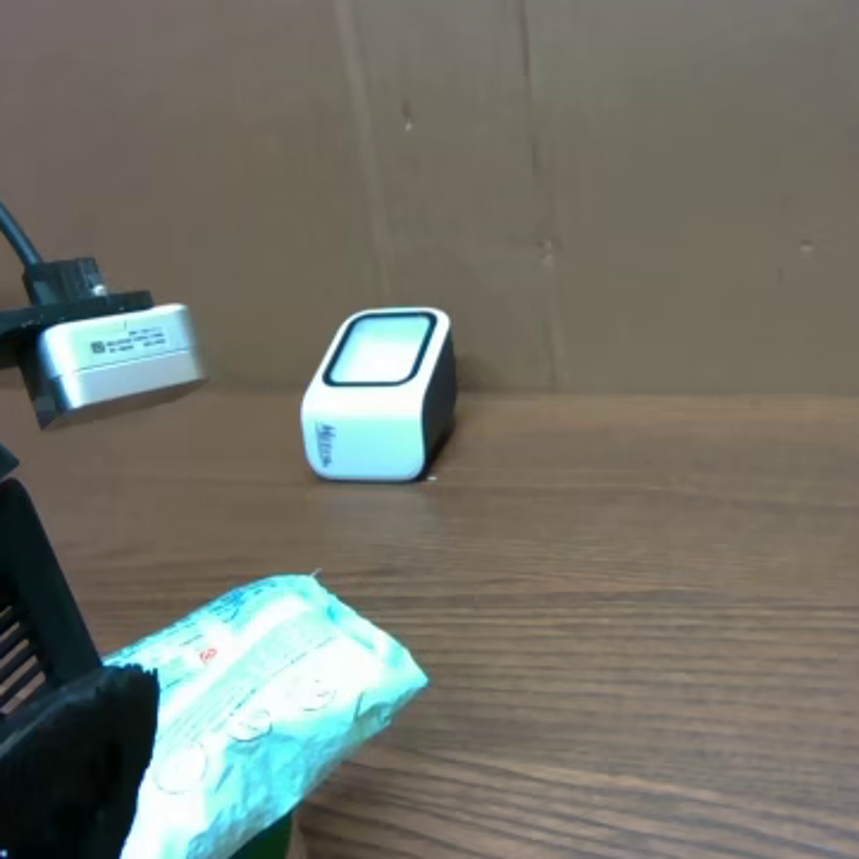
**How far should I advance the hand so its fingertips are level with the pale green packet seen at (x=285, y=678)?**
around 9.4 centimetres

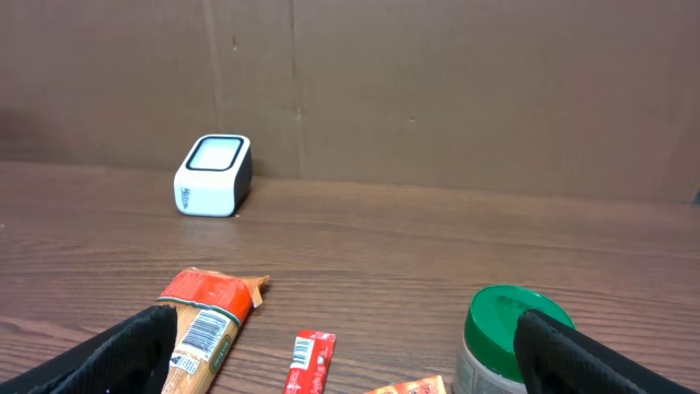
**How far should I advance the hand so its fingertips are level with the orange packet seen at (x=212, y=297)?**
around 18.1 centimetres

